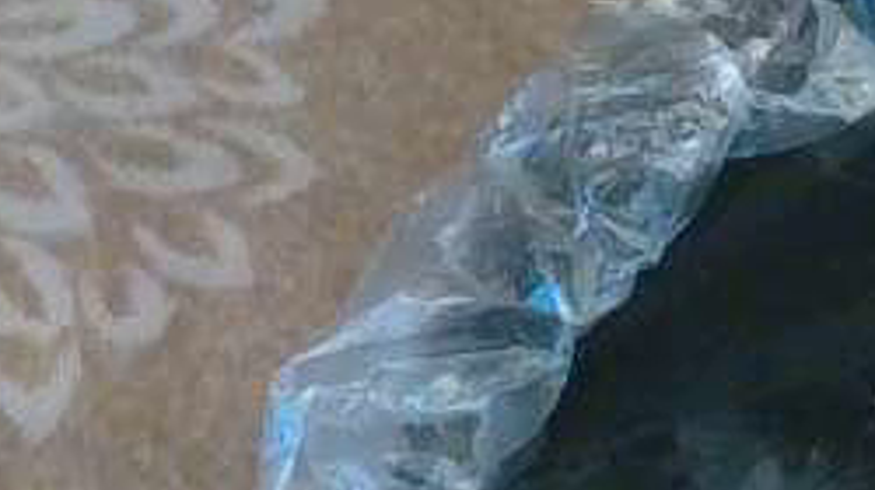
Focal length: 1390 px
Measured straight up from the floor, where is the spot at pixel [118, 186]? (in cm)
0.0
